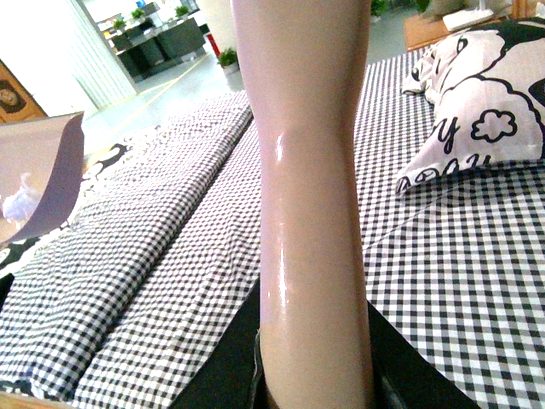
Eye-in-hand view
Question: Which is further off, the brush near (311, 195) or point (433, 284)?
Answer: point (433, 284)

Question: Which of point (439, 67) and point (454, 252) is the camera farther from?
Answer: point (439, 67)

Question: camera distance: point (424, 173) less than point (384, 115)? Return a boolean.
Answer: True

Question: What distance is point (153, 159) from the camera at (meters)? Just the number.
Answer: 1.409

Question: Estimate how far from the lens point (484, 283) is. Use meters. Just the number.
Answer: 0.524

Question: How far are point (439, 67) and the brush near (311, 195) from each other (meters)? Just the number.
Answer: 0.952

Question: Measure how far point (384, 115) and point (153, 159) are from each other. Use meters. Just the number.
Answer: 0.919

